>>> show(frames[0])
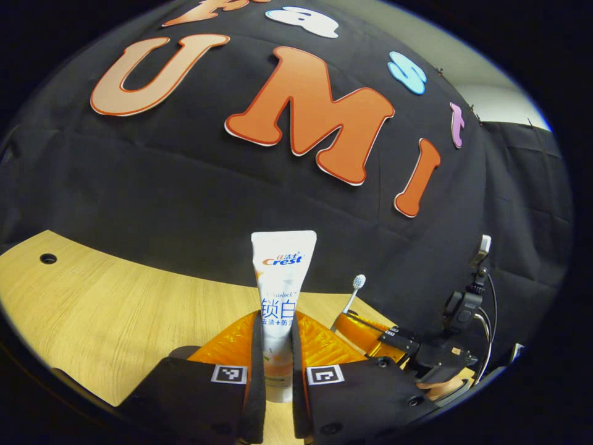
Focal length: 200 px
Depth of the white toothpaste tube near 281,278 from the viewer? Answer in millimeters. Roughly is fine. 117
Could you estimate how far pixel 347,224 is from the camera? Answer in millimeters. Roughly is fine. 560
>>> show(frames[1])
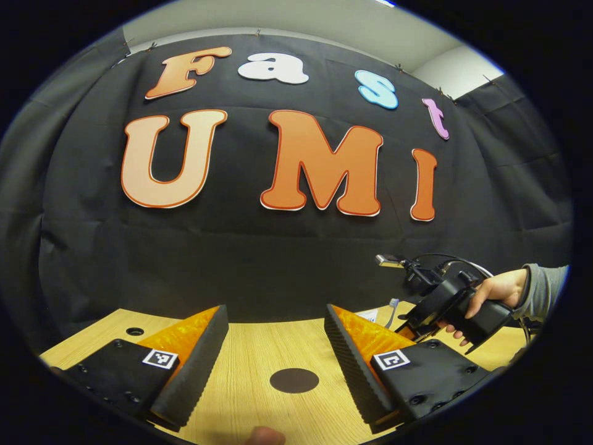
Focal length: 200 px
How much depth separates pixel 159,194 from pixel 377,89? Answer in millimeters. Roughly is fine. 176
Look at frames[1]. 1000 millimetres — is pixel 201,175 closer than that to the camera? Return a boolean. True
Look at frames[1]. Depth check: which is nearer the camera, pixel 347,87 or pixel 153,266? pixel 153,266
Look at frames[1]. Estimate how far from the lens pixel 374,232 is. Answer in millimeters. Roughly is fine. 620
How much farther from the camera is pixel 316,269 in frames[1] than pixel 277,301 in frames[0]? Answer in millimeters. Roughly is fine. 462
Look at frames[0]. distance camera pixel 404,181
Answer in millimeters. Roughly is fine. 584
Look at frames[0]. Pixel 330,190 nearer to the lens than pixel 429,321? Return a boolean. True
